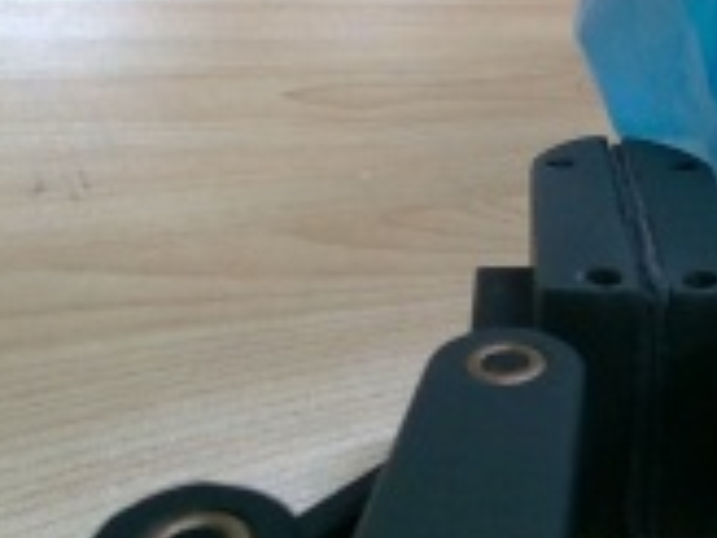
### Estimate the distance between the camera and pixel (198, 474). (Unit: centimeters)
Roughly 22.0 centimeters

### Nearer to camera: pixel (356, 430), or pixel (264, 45)?
Pixel (356, 430)

### Which is further into the scene, pixel (124, 102) or pixel (644, 400)?
Pixel (124, 102)

### Compute the depth of pixel (163, 251) in camera coordinates. (Unit: centimeters)
Roughly 25.6 centimeters

